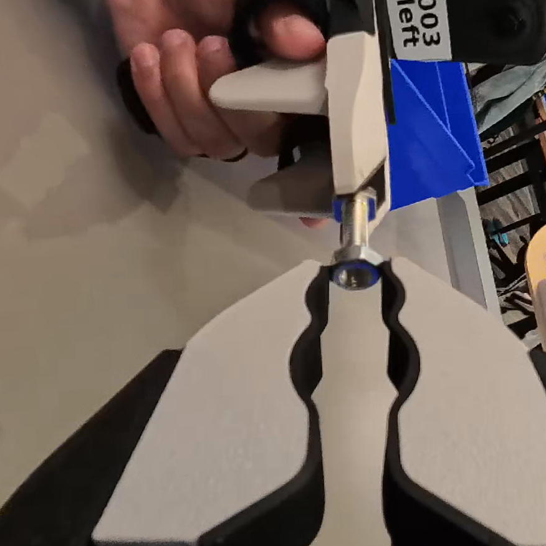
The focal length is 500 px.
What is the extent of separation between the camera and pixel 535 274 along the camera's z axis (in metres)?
0.408

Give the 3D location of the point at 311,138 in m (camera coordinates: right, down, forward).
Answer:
(0.020, -0.059, 0.227)

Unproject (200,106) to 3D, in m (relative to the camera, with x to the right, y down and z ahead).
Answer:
(-0.027, -0.069, 0.226)

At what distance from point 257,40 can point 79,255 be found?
11.7cm

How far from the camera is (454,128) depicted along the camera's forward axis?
48.5 centimetres

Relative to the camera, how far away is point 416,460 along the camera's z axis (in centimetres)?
6.9

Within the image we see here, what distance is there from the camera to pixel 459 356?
0.088 metres

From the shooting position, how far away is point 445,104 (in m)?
0.502

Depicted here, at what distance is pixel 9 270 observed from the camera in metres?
0.212

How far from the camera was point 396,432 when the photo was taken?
0.074m

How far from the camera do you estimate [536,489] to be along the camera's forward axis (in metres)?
0.062

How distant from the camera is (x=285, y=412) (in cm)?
8.1

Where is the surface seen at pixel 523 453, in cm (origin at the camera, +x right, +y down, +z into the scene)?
(3.7, 2.7, 6.7)
